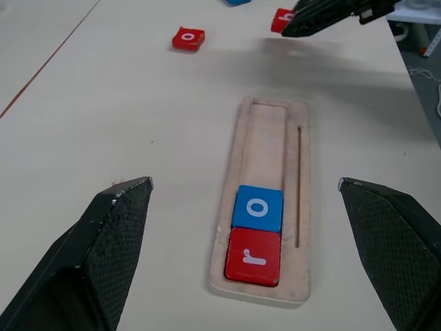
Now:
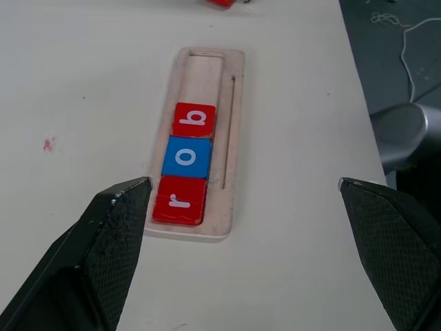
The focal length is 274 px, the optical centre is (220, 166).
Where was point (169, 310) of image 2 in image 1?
out of view
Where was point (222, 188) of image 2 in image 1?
[297, 246]
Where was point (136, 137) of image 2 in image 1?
[202, 184]
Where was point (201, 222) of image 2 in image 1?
[277, 284]
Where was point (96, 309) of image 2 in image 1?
on the gripper
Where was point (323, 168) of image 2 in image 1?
hidden
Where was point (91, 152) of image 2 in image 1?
[156, 198]
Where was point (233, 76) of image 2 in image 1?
[298, 126]
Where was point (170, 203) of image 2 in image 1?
[244, 259]
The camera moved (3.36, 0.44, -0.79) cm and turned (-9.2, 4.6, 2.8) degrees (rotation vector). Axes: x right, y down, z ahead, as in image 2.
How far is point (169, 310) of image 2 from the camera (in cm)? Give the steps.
In image 1: out of view, so can't triangulate
Depth: about 15.3 cm
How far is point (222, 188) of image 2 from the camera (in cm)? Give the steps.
In image 1: (297, 246)
Lens distortion: small
Without the rotation = (297, 246) rotated by (9.2, -4.6, -2.8) degrees = (274, 196)
Shift in x = 274 - 222 = 52 px
Pixels from centre = 274 - 220 = 54 px
Depth = (focal length * move right - pixels from centre * move ahead) / shift = (274 * 3.36 - 54 * (-0.79)) / 52 = (920.64 - (-42.66)) / 52 = 963.3 / 52 = 18.5 cm
